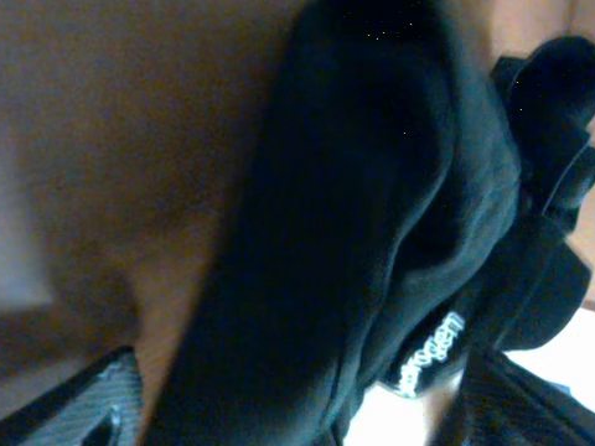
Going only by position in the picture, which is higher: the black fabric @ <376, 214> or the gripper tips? In the picture, the black fabric @ <376, 214> appears higher than the gripper tips.
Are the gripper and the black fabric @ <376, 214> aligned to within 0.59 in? No.
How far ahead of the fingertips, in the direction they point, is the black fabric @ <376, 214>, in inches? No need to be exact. I'd say 2 in.
